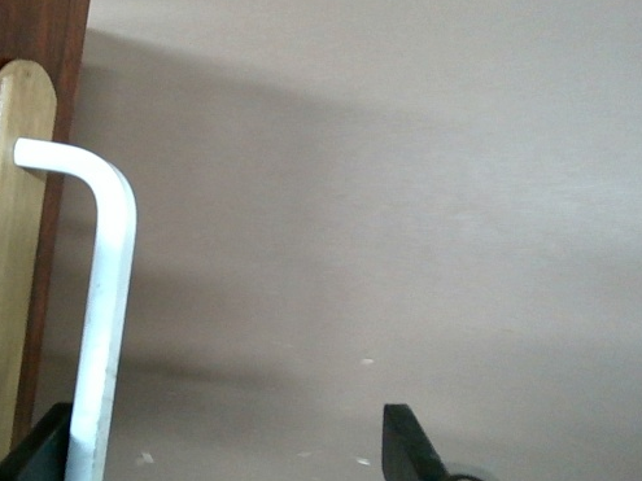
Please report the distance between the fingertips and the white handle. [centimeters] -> around 8.9 cm
